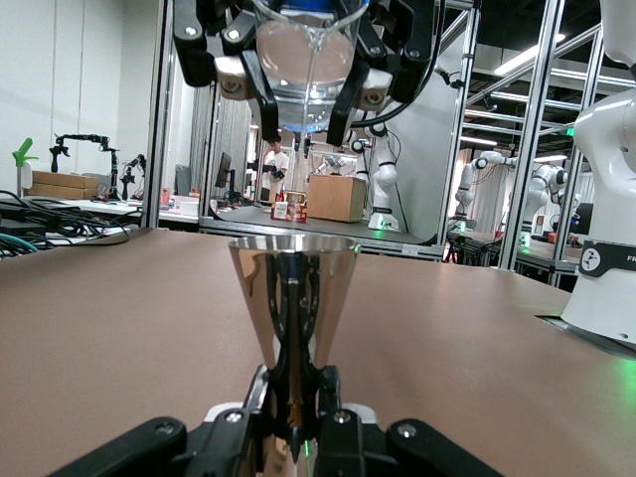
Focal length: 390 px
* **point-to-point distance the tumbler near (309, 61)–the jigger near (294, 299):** 157mm.
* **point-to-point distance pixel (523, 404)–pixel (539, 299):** 598mm.
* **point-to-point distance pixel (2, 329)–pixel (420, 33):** 451mm.
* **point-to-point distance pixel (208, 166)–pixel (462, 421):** 1865mm.
